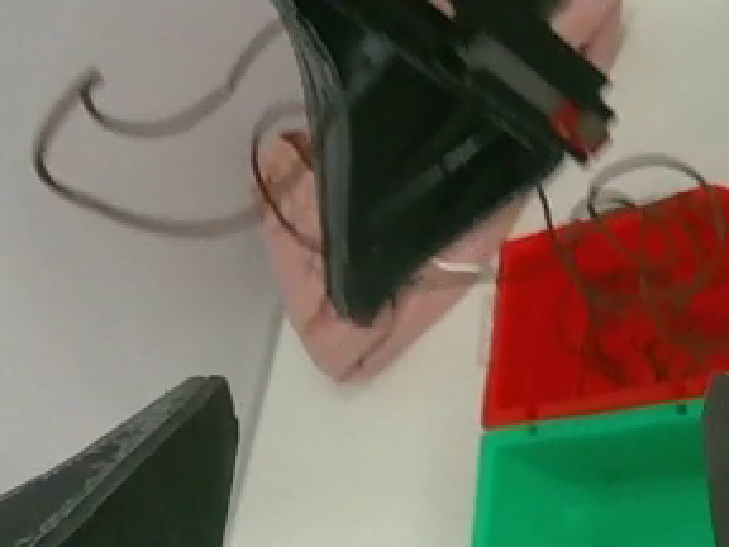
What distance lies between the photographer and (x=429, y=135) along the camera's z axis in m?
0.286

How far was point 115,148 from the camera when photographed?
0.837 m

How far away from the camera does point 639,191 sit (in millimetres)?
702

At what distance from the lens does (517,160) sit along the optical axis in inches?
11.47

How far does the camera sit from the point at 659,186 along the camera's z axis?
0.692 metres

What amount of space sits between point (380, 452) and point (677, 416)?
0.279 meters

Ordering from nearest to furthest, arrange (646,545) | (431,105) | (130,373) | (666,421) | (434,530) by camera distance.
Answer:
1. (431,105)
2. (666,421)
3. (646,545)
4. (434,530)
5. (130,373)

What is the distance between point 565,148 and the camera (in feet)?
0.894

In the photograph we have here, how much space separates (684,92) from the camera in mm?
711

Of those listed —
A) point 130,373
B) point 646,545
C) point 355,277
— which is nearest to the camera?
point 355,277

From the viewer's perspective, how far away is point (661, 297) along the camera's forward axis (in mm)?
635

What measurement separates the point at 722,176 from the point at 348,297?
0.420m

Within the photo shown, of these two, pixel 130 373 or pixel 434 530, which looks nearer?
pixel 434 530

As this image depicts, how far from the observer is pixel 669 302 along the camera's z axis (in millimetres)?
632

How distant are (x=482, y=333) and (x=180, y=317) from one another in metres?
0.248

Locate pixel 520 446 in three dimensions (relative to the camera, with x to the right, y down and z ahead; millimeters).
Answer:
(86, 94, 592)

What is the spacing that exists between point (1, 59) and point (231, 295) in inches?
9.77

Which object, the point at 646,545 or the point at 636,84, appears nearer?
the point at 646,545

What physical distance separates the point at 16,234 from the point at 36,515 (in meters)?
0.706

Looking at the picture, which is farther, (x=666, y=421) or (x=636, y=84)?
(x=636, y=84)

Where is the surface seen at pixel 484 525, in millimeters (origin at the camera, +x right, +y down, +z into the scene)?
(65, 133, 579)

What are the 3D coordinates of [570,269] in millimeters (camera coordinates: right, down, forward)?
(125, -2, 646)

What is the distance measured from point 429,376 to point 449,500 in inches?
3.70
